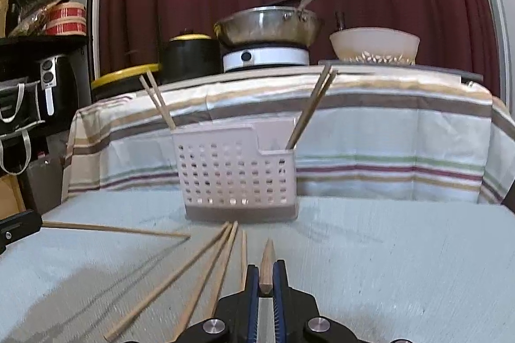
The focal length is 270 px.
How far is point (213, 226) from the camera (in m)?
0.407
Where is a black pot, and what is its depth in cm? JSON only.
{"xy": [191, 56], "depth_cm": 73.6}
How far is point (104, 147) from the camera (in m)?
0.732
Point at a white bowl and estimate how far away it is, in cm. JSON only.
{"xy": [361, 44], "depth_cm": 50.8}
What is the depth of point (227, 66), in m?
0.691
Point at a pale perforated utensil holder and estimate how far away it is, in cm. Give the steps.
Position in the image: (235, 170)
Endpoints: (233, 122), (239, 220)
Size in the image = √((239 − 233)² + (220 − 122)²) = 98 px
True size ≈ 14.9 cm
Distance from the camera = focal length × true size / size in the image = 270 × 14.9 / 98 = 41.1 cm
